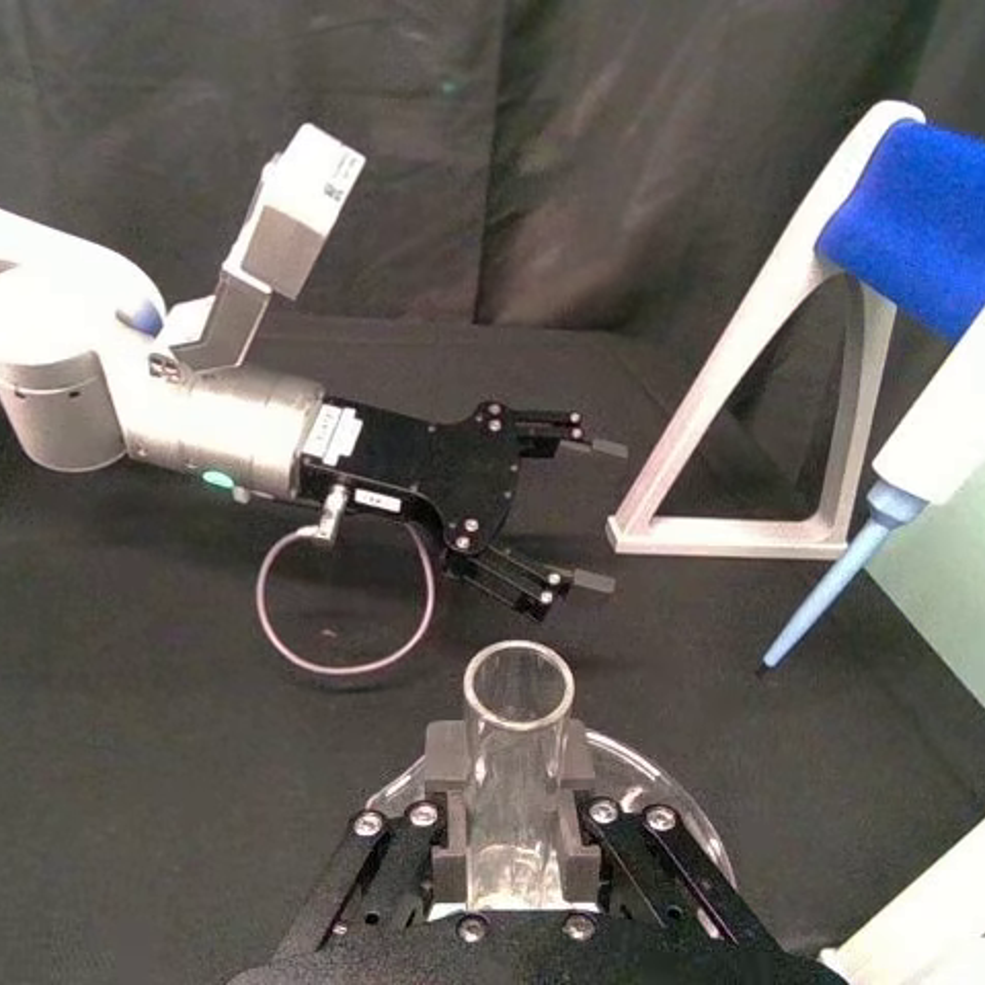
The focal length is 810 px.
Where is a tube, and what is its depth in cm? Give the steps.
Location: (516, 682)
Edge pixels: (468, 775), (559, 775)
Span in pixels = 559 - 468 = 91 px
Physical span ≈ 1.6 cm
Depth = focal length * physical span / span in pixels = 810 * 1.6 / 91 = 14.2 cm
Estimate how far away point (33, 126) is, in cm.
65.9
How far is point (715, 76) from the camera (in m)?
0.675
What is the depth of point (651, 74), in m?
0.672
